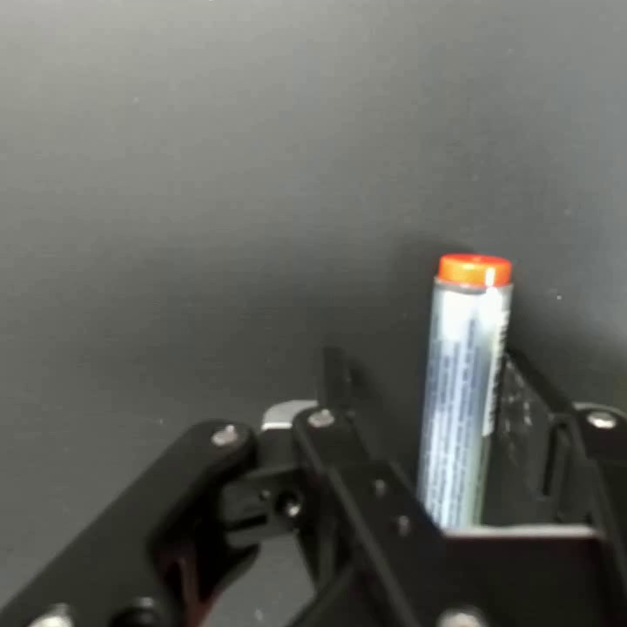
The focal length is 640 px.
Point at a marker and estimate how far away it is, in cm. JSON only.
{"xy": [470, 306], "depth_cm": 15.3}
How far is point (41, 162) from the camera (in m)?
0.167
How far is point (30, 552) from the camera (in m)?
0.195
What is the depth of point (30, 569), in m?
0.196
